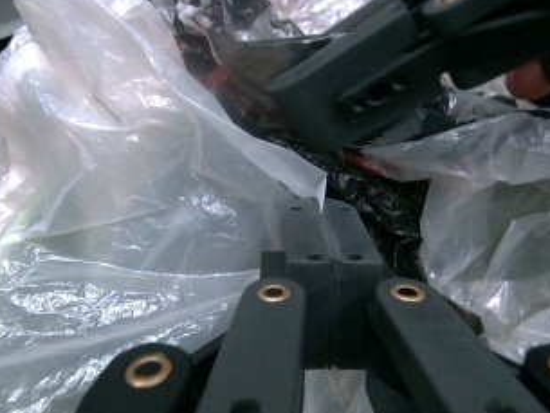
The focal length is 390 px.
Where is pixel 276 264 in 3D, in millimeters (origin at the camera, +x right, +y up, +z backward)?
(0, -13, -91)

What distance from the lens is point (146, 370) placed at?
5.9 cm

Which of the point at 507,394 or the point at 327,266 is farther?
the point at 327,266

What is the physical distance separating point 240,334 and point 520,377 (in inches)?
1.68

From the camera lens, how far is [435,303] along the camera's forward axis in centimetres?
7.0

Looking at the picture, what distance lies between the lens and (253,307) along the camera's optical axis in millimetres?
68

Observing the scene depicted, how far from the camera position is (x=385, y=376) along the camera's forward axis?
7.4cm

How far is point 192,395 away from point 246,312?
15mm

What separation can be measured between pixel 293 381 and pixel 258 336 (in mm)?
11

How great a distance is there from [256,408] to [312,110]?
0.216 ft

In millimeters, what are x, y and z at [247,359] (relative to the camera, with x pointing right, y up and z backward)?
(-4, -22, -56)

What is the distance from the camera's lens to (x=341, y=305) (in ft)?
0.267

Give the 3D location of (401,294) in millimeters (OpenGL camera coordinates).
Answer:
(24, -17, -74)

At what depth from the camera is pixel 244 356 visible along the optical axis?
5.6 cm

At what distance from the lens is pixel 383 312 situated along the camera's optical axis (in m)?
0.070

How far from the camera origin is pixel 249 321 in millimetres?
64

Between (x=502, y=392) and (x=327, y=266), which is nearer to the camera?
(x=502, y=392)

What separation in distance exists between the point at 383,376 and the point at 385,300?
0.053ft

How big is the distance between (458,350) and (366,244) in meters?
0.034

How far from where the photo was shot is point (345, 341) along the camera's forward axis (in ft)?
0.270
